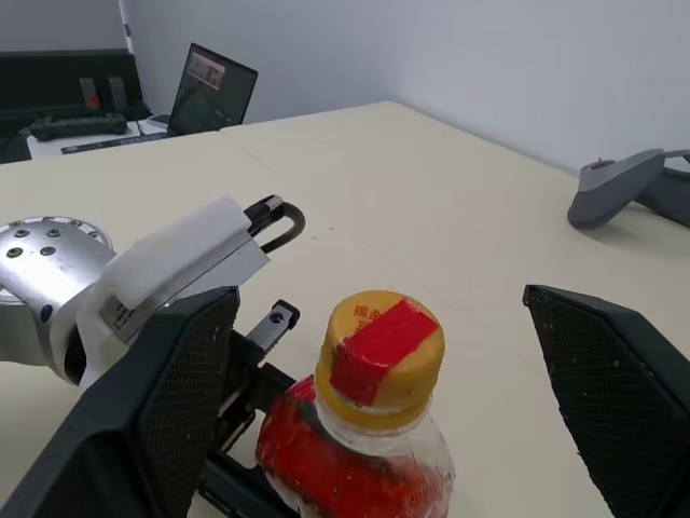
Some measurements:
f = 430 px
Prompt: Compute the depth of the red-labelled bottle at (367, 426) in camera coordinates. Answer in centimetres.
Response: 10.5

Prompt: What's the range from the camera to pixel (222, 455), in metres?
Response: 0.165

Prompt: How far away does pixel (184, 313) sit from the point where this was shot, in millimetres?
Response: 79

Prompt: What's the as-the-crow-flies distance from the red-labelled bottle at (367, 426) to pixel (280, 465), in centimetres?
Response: 3.9

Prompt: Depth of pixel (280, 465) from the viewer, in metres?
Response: 0.127

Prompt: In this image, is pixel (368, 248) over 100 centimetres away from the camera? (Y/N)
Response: N

